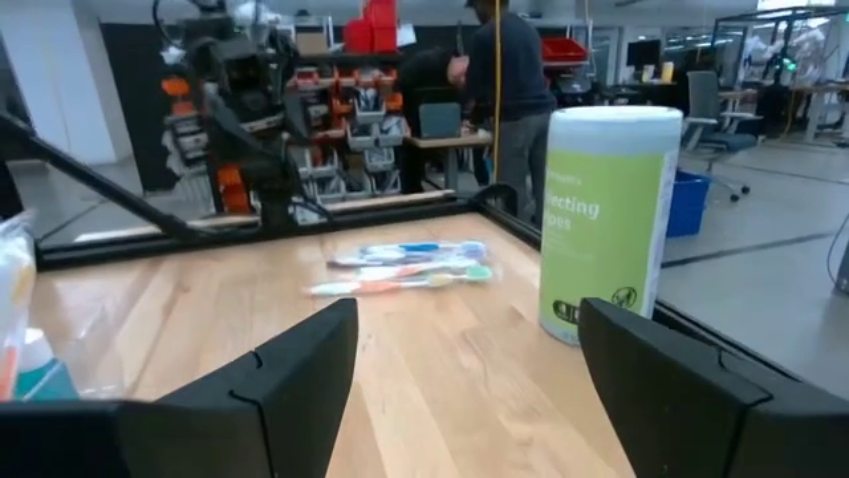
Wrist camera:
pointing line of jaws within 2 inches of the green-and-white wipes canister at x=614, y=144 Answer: No.
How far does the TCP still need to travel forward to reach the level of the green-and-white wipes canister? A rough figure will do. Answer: 9 inches.
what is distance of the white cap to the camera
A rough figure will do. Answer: 11 inches.
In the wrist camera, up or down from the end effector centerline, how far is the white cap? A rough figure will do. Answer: Down 5 inches.
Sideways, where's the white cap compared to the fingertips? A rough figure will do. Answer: Left 11 inches.
